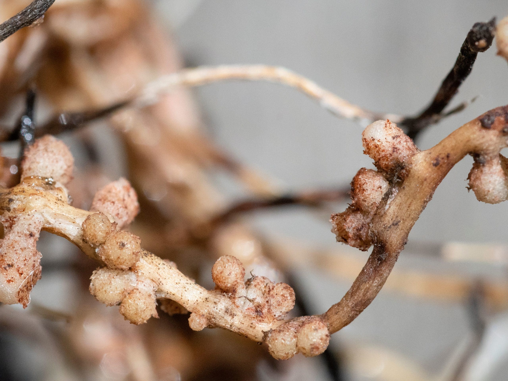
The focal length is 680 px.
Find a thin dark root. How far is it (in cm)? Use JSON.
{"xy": [453, 78], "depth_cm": 3.3}
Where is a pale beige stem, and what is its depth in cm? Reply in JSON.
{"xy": [256, 74], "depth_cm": 4.2}
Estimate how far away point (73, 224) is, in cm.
3.0
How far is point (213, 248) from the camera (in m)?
0.060
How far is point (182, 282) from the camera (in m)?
0.030
